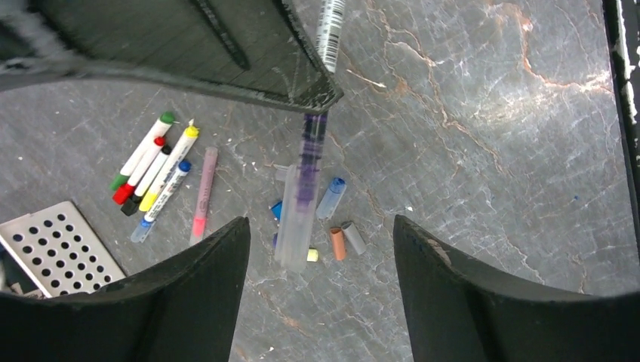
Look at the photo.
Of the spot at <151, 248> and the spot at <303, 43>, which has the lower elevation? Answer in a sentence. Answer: Of the spot at <151, 248> and the spot at <303, 43>, the spot at <151, 248> is lower.
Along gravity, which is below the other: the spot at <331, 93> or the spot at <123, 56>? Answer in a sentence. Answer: The one that's lower is the spot at <331, 93>.
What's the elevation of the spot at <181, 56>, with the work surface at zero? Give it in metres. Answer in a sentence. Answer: Relative to the work surface, the height of the spot at <181, 56> is 0.186 m.
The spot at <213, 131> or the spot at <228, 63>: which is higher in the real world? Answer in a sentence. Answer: The one that's higher is the spot at <228, 63>.
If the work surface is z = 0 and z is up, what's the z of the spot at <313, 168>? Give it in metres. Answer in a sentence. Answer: The spot at <313, 168> is 0.153 m above the work surface.
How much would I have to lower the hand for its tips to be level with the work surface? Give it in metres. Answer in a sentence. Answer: The tool tip's height over the work surface is 0.146 m.
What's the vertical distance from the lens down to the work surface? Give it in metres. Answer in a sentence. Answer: The lens's height over the work surface is 0.274 m.
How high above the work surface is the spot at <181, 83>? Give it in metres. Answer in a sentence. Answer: Relative to the work surface, the height of the spot at <181, 83> is 0.188 m.
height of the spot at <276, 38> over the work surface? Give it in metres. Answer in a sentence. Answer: The spot at <276, 38> is 0.164 m above the work surface.
